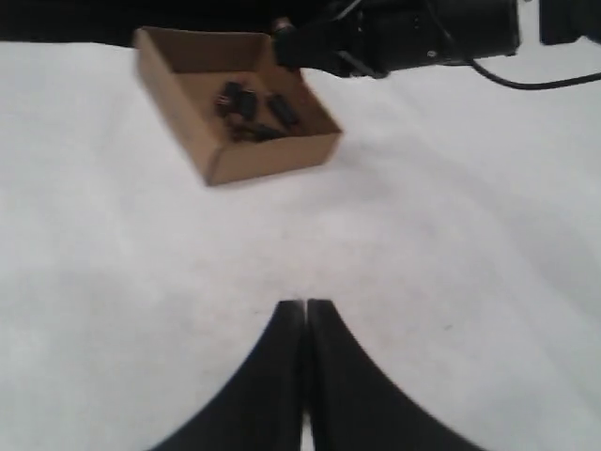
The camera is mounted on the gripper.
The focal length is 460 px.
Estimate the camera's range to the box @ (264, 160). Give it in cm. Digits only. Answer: 45.1
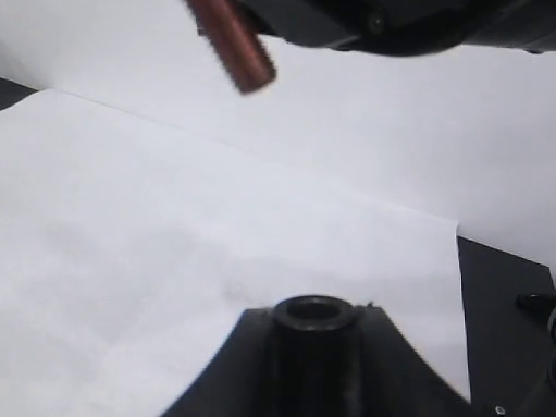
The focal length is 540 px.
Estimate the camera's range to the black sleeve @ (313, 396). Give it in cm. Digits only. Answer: 10.2
